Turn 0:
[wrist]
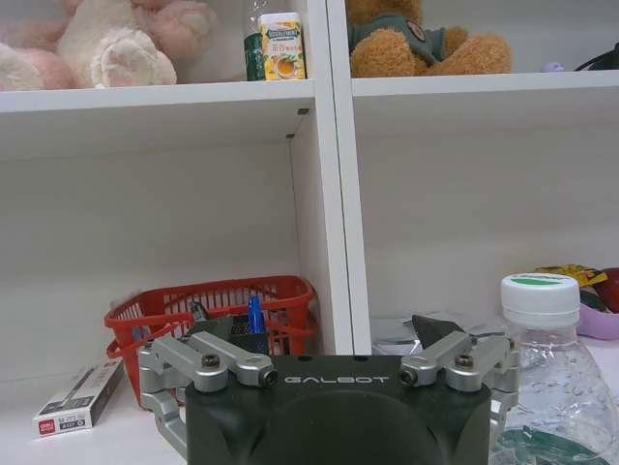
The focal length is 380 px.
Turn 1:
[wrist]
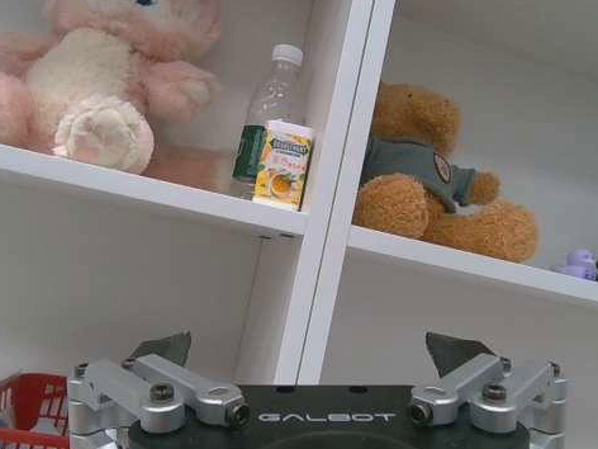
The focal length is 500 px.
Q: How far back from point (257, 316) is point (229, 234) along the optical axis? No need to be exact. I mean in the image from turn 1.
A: It's 8 centimeters farther away.
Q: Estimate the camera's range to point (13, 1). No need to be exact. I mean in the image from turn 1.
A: Looks like 58 centimeters.
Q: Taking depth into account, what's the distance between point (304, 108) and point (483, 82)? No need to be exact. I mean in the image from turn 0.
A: That's roughly 19 centimeters.
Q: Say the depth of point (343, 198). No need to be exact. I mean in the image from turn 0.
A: Close to 38 centimeters.
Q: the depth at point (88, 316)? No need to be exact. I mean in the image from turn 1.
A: About 59 centimeters.
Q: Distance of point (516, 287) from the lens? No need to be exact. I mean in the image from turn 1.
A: About 51 centimeters from the camera.
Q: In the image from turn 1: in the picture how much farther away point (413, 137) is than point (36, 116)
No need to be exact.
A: Just about 14 centimeters.
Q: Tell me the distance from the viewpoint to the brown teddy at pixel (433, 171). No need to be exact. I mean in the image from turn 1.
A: It's about 56 centimeters away.
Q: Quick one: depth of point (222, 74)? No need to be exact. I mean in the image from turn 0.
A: The depth is 58 centimeters.
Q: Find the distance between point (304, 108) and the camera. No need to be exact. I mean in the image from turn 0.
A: Roughly 41 centimeters from the viewpoint.
